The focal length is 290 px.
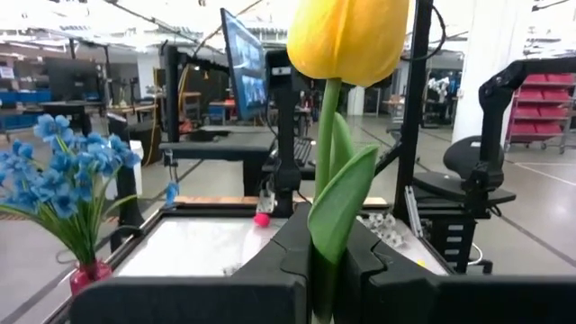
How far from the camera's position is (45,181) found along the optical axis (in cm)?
36.1

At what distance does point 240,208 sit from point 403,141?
53.6cm

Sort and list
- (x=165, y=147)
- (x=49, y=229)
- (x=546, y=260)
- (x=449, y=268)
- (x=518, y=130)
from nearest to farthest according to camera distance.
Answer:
(x=49, y=229) < (x=449, y=268) < (x=165, y=147) < (x=546, y=260) < (x=518, y=130)

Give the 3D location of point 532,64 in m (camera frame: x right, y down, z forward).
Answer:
(0.633, -0.264, 0.755)

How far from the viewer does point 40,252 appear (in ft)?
7.169

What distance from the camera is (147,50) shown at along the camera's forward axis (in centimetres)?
503.1

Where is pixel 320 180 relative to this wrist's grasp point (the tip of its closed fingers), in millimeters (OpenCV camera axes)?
(-1, -14, -19)

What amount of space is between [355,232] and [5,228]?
3545 millimetres

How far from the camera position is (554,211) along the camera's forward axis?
3092 millimetres

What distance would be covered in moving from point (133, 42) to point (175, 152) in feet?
15.749

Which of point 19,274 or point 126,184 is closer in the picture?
point 19,274

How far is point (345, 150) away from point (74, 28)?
6.316 m

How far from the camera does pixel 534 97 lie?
5147 millimetres

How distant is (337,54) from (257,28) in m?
5.239

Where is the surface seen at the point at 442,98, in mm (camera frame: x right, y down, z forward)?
(2883, -1261, 5502)

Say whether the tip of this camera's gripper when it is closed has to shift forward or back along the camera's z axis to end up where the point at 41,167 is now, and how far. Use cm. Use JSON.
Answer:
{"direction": "forward", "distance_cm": 27.0}

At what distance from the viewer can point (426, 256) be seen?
0.694m

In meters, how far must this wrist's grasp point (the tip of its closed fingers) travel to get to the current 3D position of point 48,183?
0.402

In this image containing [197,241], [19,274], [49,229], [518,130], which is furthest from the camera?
[518,130]

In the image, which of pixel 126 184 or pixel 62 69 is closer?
pixel 126 184

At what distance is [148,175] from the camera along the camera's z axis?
3.905 m

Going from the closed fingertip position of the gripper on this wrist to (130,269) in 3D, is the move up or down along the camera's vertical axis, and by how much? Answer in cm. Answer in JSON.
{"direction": "down", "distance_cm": 20.8}

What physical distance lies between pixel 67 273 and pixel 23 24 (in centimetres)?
487.8

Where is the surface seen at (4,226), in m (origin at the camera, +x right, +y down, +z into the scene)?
(-2.522, 0.541, 2.544)

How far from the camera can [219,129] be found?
5.001 feet

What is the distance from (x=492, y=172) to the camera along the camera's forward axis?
861mm

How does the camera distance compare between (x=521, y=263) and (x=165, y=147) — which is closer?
(x=165, y=147)
